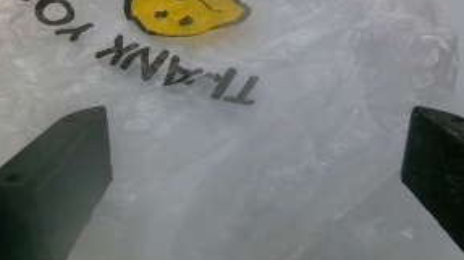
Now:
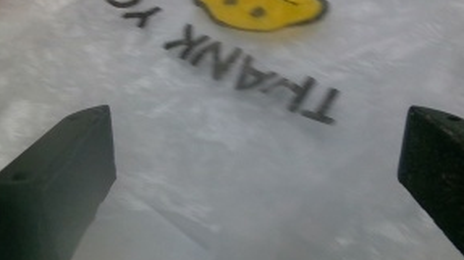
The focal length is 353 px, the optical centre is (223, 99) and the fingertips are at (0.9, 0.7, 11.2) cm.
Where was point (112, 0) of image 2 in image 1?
[44, 19]
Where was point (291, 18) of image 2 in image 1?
[216, 23]
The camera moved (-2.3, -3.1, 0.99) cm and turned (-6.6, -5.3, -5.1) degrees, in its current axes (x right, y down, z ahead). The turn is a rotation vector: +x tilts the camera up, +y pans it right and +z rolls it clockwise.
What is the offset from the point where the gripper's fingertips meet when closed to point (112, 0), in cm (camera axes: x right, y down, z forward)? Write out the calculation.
Same point in image 1: (44, 19)
Lens distortion: small
Corrected for the turn = (44, 19) rotated by (6.6, 5.3, 5.1) degrees = (87, -35)
Parallax in y = -35 - 0 = -35 px
Pixels from centre = -35 - 99 = -134 px
Depth = (focal length * move down - pixels from centre * move ahead) / parallax = (353 * (-3.1) - (-134) * 0.99) / (-35) = (-1094.3 - (-132.66)) / (-35) = -961.64 / (-35) = 27.5 cm
Right of the camera = (x - centre x) * depth / focal length = (112 - 223) * 27.5 / 353 = -8.6 cm
Down from the camera = (y - centre y) * depth / focal length = (0 - 99) * 27.5 / 353 = -7.7 cm
Offset = (right, down, depth) - fingertips = (-8.6, -7.7, 27.5) - (0.9, 0.7, 11.2) = (-9.5, -8.4, 16.3) cm
Between the fingers? no
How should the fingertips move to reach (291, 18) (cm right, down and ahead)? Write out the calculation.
Same point in image 1: (216, 23)
Lens distortion: small
Corrected for the turn = (216, 23) rotated by (6.6, 5.3, 5.1) degrees = (258, -20)
Parallax in y = -20 - 18 = -38 px
Pixels from centre = -20 - 99 = -119 px
Depth = (focal length * move down - pixels from centre * move ahead) / parallax = (353 * (-3.1) - (-119) * 0.99) / (-38) = (-1094.3 - (-117.81)) / (-38) = -976.49 / (-38) = 25.7 cm
Right of the camera = (x - centre x) * depth / focal length = (291 - 223) * 25.7 / 353 = 5.0 cm
Down from the camera = (y - centre y) * depth / focal length = (18 - 99) * 25.7 / 353 = -5.9 cm
Offset = (right, down, depth) - fingertips = (5.0, -5.9, 25.7) - (0.9, 0.7, 11.2) = (4.1, -6.6, 14.5) cm
Between the fingers? no
